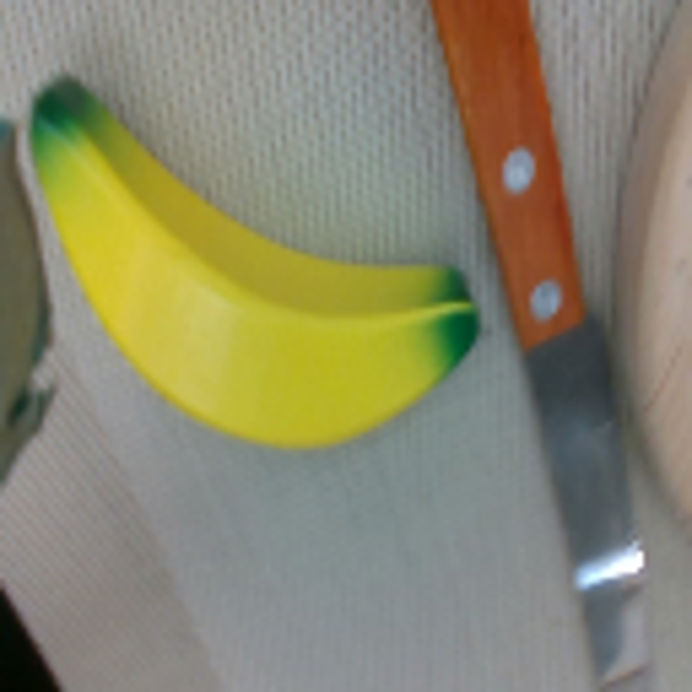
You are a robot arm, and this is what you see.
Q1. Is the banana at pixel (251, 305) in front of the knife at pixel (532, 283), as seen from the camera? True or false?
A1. True.

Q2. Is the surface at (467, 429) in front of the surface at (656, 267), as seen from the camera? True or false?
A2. False.

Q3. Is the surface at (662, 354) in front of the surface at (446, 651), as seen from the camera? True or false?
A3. True.

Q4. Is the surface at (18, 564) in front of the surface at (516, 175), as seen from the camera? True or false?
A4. False.

